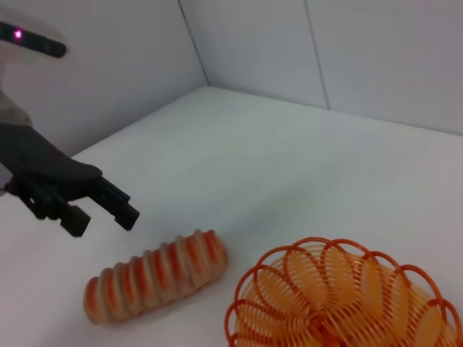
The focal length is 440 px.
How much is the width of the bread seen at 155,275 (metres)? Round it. 0.06 metres.
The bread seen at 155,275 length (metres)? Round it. 0.14 metres.
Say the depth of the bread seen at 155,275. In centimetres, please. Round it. 41 centimetres.
